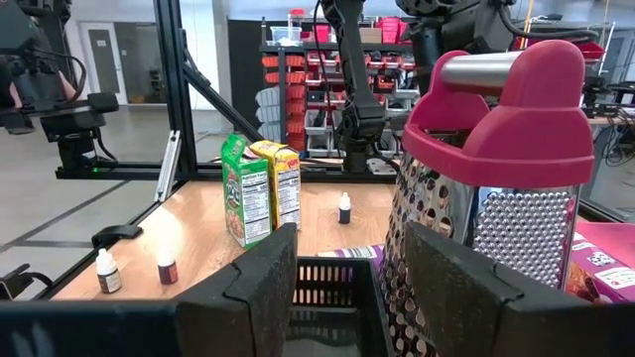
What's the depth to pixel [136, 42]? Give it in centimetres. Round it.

Its depth is about 492 cm.

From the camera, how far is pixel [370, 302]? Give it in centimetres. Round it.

Roughly 28 cm.

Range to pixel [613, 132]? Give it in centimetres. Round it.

Looks like 236 cm.

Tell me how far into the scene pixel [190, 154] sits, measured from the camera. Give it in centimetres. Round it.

I'd say 67 cm.

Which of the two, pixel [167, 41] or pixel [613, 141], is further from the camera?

Pixel [613, 141] is further.

